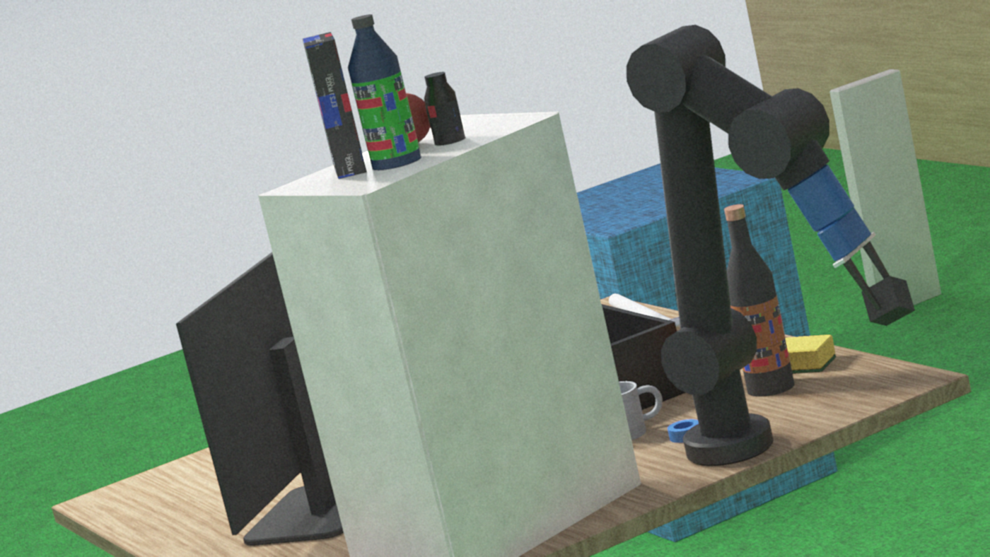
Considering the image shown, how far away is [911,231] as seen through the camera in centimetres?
712.4

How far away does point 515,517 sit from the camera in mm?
3418

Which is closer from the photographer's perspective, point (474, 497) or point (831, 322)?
point (474, 497)

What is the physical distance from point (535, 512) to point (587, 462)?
0.122m

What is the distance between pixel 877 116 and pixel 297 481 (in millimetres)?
3451

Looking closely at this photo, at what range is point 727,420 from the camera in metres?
3.601

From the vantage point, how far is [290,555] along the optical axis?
363.7 centimetres

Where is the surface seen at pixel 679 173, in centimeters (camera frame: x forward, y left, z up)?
(349.3, -26.3, 14.9)

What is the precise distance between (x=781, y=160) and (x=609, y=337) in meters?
0.852

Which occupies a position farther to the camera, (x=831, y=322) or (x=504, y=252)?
(x=831, y=322)

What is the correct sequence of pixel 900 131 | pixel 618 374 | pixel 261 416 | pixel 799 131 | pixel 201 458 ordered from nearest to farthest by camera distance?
pixel 799 131 → pixel 261 416 → pixel 618 374 → pixel 201 458 → pixel 900 131

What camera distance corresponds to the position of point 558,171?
11.357ft

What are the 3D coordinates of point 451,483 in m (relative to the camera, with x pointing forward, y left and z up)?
(3.331, 0.059, -0.278)

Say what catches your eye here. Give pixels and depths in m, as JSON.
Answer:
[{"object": "box", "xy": [334, 104], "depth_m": 3.328}, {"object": "block", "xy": [889, 301], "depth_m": 3.374}]

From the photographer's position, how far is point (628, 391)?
151.13 inches

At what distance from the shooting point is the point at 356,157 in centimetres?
334.7

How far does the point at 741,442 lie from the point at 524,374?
0.372 meters

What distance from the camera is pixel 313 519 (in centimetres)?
374.3
